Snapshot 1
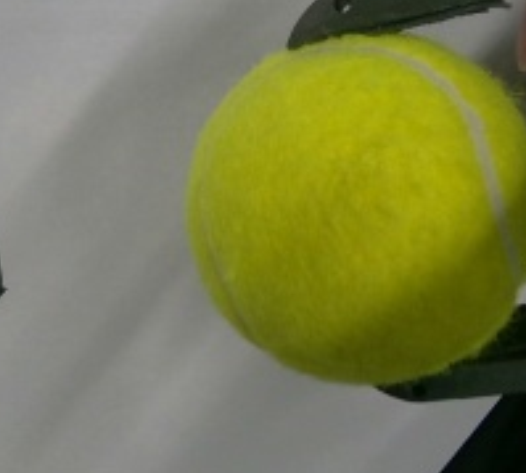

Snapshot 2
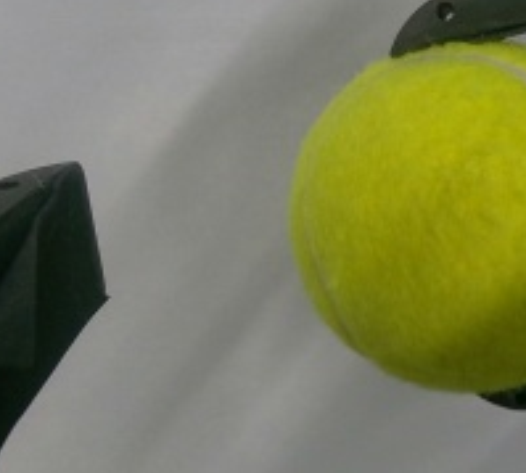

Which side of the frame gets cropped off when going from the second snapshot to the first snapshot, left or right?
left

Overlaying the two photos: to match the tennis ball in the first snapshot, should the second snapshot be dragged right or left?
left

